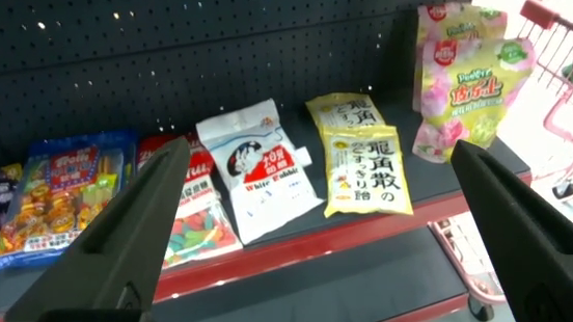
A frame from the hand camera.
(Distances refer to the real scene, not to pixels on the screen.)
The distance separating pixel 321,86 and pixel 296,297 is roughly 19.9 inches.
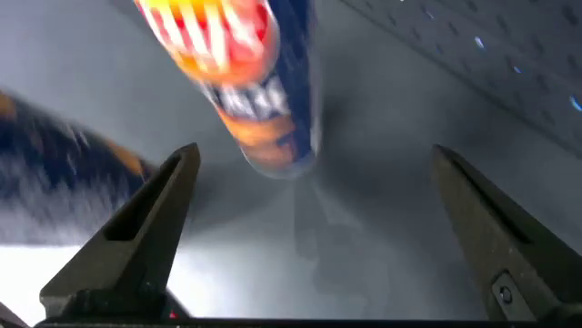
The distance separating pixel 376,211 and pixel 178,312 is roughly 6.2 inches.
